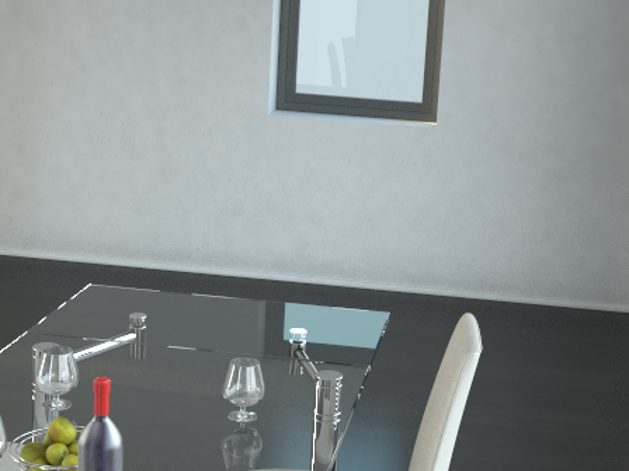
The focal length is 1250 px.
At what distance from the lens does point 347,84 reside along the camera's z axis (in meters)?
6.75

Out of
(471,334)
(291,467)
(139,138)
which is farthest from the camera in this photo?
(139,138)

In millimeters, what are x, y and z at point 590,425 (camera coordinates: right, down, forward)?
(1100, 757, 4936)

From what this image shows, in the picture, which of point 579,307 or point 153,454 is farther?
point 579,307

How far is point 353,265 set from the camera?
675 cm

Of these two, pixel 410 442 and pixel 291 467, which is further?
pixel 410 442

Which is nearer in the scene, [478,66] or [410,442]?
[410,442]

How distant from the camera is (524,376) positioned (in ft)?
17.9

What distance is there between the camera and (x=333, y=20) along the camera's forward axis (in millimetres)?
6688

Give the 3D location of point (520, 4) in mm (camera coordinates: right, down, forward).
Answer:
(1053, -1183, 6292)

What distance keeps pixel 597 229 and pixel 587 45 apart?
3.17 feet

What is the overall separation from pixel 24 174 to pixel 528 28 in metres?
2.86

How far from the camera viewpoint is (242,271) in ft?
22.5

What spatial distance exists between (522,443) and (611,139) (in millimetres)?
2215

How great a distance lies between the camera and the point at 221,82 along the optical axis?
665cm

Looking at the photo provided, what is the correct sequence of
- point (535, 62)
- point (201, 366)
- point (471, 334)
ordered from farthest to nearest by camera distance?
1. point (535, 62)
2. point (201, 366)
3. point (471, 334)

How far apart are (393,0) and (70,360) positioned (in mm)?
4156

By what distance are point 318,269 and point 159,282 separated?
2.79ft

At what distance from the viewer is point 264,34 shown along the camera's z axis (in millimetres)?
6550

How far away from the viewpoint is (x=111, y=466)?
2170 mm

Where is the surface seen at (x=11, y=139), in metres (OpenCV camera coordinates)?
(-1.65, -0.53, 6.92)

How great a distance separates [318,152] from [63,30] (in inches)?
59.7

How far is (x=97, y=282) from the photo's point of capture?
6.60 m
